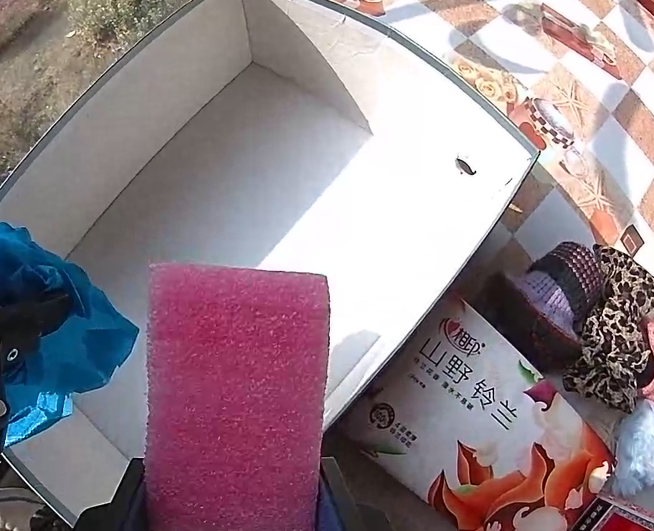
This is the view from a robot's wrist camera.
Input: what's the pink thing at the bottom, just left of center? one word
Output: sponge
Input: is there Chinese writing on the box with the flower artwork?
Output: yes, there is
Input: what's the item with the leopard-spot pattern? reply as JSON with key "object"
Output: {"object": "scrunchie"}
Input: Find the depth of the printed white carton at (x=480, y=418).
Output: About 20.3 centimeters
